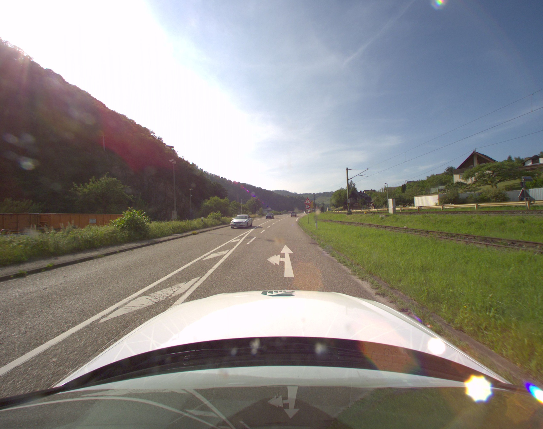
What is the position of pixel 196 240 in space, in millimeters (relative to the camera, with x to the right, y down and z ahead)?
(-4141, 1439, 10717)

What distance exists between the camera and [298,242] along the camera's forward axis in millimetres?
10194

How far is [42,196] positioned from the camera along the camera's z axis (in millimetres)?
62722

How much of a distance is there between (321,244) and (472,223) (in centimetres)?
922

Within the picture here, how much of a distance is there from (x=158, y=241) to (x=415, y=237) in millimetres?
12070

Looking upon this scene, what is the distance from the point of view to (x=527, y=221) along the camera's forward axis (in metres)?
9.17

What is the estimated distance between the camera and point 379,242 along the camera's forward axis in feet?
25.3

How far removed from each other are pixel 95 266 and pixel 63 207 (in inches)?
3357

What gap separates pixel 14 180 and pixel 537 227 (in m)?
110

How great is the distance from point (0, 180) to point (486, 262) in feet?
345

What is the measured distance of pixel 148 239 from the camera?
432 inches

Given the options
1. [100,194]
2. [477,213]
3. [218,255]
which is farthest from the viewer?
[100,194]

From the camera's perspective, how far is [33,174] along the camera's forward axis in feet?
220

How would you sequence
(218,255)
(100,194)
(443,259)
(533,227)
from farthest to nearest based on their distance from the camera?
(100,194) > (533,227) > (218,255) > (443,259)

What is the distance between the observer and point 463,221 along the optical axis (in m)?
12.0

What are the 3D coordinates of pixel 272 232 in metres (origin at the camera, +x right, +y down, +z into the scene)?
(-0.22, 1.39, 15.19)

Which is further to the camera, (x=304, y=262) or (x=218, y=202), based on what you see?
(x=218, y=202)

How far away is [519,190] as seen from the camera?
33.7 metres

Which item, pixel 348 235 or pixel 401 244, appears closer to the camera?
pixel 401 244

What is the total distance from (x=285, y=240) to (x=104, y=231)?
8.79 meters

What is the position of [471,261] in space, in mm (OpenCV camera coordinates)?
(4514, 1098, 4667)

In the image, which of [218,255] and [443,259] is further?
[218,255]

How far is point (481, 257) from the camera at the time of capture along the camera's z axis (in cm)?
482
